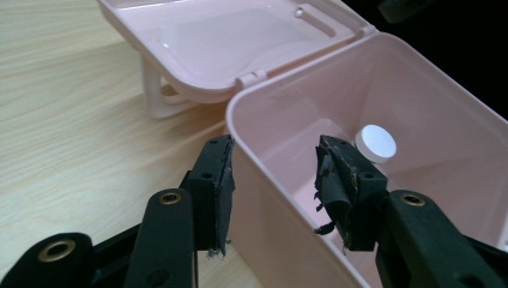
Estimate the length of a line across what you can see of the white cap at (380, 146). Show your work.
True size ≈ 4.0 cm
Opposite edges: (360, 130), (391, 156)
Size in pixels = √((391 - 360)² + (156 - 130)²) = 40 px
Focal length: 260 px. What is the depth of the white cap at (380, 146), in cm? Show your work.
Depth = focal length × true size / size in pixels = 260 × 4.0 / 40 = 26.0 cm
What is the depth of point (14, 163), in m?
0.214
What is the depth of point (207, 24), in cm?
25.1
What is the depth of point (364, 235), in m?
0.080
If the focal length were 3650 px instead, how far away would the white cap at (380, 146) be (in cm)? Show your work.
Depth = focal length × true size / size in pixels = 3650 × 4.0 / 40 = 365.0 cm
